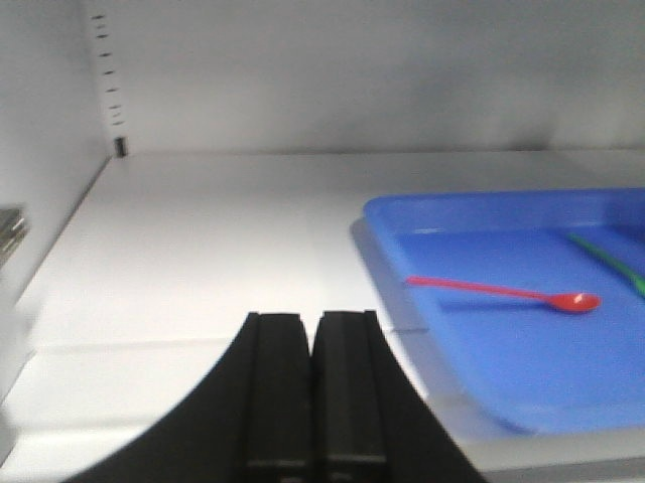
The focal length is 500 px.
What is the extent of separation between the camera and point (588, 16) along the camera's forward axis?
2.028ft

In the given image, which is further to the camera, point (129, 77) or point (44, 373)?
point (129, 77)

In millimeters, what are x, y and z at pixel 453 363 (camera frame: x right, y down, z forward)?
(73, 75, 262)

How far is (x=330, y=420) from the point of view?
0.08 metres

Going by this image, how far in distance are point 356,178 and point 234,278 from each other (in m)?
0.23

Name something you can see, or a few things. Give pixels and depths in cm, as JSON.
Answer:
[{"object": "red spoon", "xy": [504, 292], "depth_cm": 34.7}, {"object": "green spoon", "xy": [612, 260], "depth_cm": 40.9}, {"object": "tray", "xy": [375, 215], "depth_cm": 40.9}]

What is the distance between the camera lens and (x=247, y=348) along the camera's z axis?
0.10 m

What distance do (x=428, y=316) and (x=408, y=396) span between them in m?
0.22

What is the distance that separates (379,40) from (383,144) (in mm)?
131

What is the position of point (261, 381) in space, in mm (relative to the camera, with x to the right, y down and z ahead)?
(-9, 29, 89)

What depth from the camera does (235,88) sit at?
60.0 cm

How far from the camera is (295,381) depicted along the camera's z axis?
0.09 metres

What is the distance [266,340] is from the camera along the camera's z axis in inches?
4.04

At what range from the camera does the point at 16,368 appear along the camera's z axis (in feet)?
0.93

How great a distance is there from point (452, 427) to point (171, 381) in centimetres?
15.7

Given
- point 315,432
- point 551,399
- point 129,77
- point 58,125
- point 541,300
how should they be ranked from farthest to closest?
point 129,77
point 58,125
point 541,300
point 551,399
point 315,432

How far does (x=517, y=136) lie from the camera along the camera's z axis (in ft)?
2.23

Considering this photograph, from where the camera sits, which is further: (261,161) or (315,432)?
(261,161)
